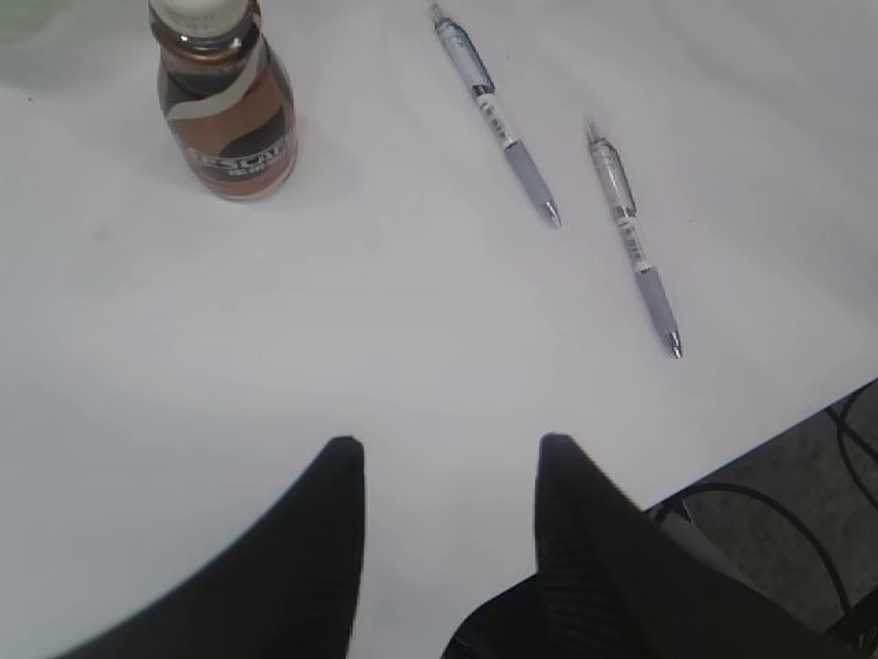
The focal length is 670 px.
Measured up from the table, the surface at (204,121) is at 9.1cm.
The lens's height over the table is 37.3cm.
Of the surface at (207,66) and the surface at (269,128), the surface at (207,66) is higher.
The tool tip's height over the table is 25.1cm.
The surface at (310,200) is 0.0cm above the table.
